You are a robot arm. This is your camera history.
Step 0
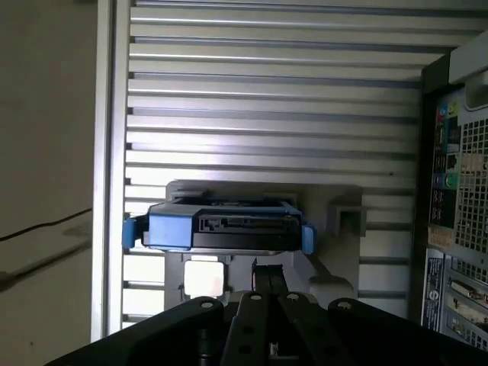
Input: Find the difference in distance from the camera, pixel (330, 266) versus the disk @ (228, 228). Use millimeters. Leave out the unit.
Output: 143
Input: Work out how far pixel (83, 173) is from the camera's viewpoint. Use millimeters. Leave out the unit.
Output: 1152
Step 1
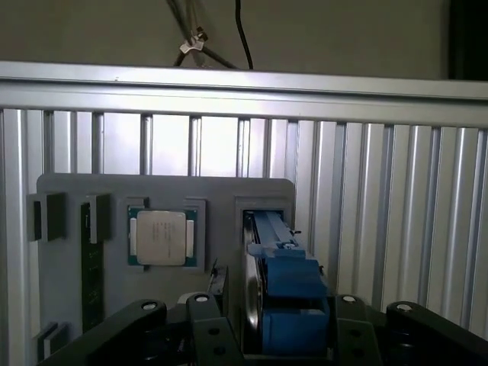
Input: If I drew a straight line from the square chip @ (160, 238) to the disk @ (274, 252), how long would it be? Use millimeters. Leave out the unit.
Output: 134
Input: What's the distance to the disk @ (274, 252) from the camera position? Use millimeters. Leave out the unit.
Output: 119
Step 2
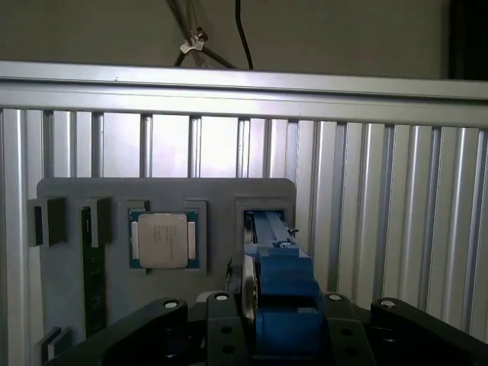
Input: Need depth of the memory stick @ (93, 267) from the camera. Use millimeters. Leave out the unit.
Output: 229
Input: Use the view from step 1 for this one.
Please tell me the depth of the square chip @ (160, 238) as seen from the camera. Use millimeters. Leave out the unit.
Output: 230
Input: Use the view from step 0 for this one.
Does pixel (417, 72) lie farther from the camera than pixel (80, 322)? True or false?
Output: False.
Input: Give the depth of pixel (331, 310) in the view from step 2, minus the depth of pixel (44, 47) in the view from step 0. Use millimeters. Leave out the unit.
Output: -1060
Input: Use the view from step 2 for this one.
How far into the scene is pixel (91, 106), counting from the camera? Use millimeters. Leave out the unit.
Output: 243
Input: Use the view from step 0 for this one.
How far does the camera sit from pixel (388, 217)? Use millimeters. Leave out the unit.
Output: 340
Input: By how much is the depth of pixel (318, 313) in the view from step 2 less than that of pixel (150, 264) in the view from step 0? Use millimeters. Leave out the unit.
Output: 244
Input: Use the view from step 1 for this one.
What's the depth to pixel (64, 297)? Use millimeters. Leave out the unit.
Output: 241
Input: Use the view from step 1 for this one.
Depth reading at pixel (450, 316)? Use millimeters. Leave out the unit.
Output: 261
